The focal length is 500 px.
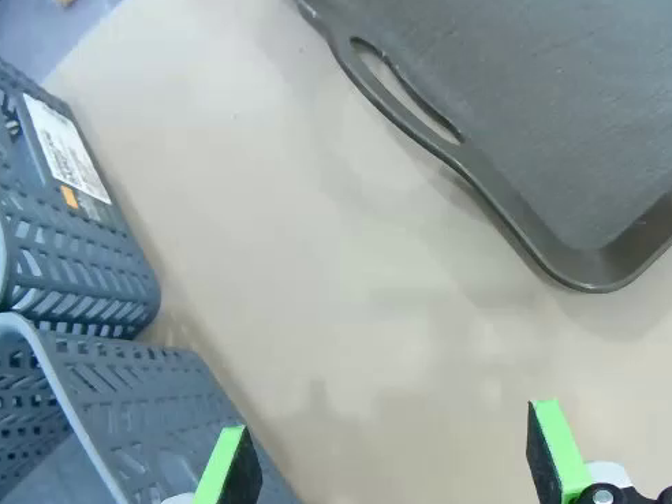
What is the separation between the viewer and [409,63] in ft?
0.86

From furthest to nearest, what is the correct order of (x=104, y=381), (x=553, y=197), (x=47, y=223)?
(x=553, y=197), (x=47, y=223), (x=104, y=381)

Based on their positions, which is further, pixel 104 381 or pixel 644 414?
pixel 644 414

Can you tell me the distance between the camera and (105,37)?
0.33 m

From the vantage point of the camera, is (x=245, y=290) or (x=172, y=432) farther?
(x=245, y=290)

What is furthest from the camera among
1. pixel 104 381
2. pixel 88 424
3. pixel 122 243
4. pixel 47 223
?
pixel 122 243

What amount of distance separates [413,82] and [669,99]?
0.481 ft

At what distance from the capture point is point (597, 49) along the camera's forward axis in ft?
0.78

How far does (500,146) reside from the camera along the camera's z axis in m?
0.24

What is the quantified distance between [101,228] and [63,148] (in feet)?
0.22

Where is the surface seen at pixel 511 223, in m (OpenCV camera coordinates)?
(0.078, -0.014, 0.212)

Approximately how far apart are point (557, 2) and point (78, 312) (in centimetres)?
30.6

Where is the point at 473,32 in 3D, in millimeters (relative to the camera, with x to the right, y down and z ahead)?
(77, -126, 256)

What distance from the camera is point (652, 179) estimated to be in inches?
8.65

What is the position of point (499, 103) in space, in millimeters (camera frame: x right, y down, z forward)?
(86, -80, 246)

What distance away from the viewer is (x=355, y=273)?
0.25 meters

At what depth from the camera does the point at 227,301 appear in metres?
0.27

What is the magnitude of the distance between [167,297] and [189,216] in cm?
4.9

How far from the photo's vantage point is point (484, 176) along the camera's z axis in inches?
8.85

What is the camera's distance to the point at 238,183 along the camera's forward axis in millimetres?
279

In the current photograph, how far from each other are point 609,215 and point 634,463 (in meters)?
0.13

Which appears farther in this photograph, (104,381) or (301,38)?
(301,38)

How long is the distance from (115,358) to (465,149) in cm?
18.5
